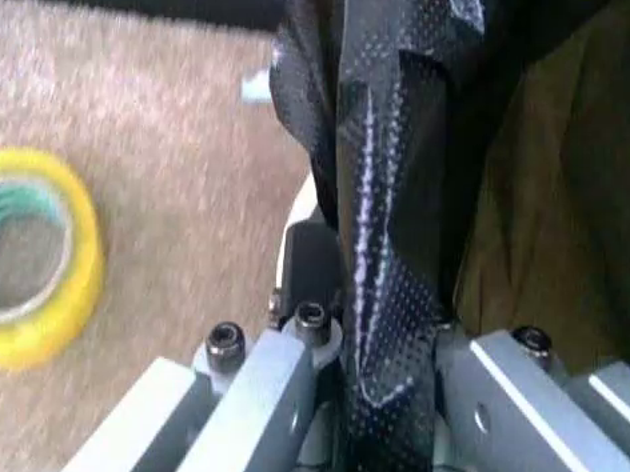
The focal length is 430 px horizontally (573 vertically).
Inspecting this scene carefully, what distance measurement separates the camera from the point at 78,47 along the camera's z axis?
400mm

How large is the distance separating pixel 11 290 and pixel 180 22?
246mm

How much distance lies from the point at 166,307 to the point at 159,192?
0.263 ft

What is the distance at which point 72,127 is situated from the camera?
0.379 m

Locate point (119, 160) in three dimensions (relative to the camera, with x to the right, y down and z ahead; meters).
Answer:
(-0.176, -0.051, 0.384)

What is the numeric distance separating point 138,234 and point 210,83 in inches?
5.44

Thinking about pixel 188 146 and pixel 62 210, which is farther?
pixel 188 146

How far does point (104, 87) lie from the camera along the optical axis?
15.66 inches

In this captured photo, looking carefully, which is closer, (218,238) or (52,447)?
(52,447)

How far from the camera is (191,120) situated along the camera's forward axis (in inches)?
16.30

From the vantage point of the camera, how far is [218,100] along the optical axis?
42.8cm

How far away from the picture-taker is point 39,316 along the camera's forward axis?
297mm

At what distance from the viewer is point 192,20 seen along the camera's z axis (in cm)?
43.9

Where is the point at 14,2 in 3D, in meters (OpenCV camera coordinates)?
(-0.285, -0.166, 0.393)

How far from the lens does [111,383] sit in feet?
1.098

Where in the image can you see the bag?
(389, 222)

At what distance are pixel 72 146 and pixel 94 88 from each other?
0.159ft
